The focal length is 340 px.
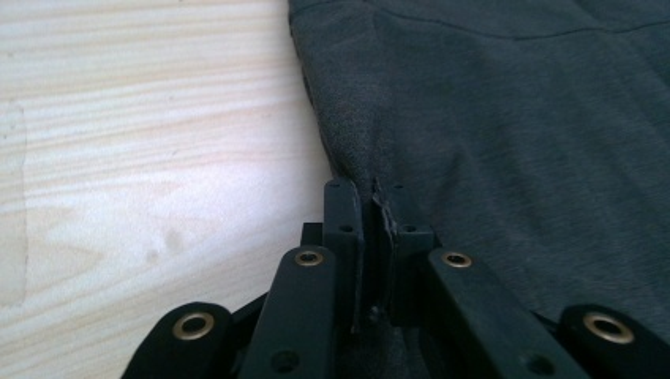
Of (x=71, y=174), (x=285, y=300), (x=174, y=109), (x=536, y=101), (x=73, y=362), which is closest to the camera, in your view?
(x=285, y=300)

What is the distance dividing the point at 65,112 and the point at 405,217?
152 millimetres

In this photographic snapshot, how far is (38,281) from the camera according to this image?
0.114m

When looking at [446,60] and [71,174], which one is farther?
[446,60]

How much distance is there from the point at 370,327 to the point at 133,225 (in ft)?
0.313

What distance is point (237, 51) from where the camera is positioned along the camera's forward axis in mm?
176

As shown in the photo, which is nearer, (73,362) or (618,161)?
(73,362)

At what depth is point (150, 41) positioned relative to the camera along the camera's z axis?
0.562 ft

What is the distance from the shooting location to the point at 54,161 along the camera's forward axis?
0.443 ft

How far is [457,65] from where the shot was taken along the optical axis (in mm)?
183

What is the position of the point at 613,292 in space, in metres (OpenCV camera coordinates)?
(0.099, 0.037, 0.121)

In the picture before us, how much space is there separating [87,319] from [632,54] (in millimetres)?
306

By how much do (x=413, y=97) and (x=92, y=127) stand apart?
0.478 ft

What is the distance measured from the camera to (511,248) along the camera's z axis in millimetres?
125

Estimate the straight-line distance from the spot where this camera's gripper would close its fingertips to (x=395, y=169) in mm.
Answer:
36

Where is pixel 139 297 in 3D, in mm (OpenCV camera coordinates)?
(-66, 37, 116)

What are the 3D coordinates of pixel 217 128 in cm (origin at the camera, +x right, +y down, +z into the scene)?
(-5.2, -2.7, 15.2)

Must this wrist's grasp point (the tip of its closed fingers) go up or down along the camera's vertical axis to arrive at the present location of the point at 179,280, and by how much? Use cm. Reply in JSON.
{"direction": "down", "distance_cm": 2.4}

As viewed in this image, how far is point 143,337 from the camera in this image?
0.111m

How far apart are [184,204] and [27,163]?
0.064 meters

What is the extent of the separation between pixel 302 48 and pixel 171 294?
0.408 ft

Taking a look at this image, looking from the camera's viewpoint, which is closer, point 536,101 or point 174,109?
point 174,109

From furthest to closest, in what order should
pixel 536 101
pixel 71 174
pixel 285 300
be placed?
1. pixel 536 101
2. pixel 71 174
3. pixel 285 300

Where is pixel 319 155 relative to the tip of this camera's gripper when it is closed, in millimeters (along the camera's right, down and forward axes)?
(-16, -23, 39)

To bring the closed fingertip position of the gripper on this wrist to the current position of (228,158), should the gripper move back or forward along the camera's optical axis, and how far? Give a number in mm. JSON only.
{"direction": "forward", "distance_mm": 32}

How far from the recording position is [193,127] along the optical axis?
0.151 meters

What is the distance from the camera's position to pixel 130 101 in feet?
0.502
